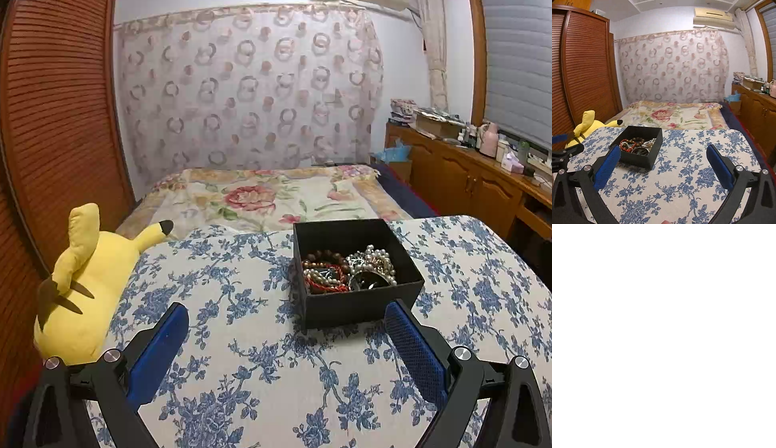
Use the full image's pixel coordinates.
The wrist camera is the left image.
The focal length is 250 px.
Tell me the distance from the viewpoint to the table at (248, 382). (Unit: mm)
196
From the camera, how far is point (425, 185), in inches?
65.0
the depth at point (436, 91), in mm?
1585
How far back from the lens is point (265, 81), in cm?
181.4
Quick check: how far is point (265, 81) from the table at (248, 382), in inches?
82.8
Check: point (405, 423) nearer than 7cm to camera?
no
